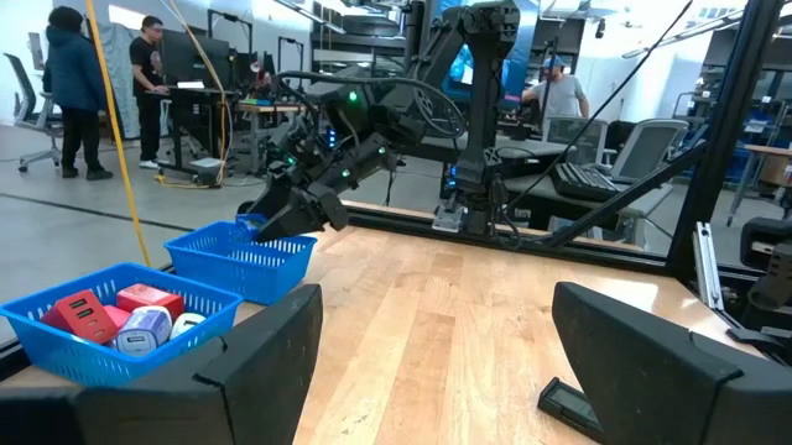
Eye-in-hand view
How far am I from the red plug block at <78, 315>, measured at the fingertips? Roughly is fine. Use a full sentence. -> The distance separating the red plug block at <78, 315> from the fingertips is 33 cm.
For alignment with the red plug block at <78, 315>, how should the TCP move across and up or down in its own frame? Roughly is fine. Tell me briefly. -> The gripper should go 26 cm left and 12 cm down.
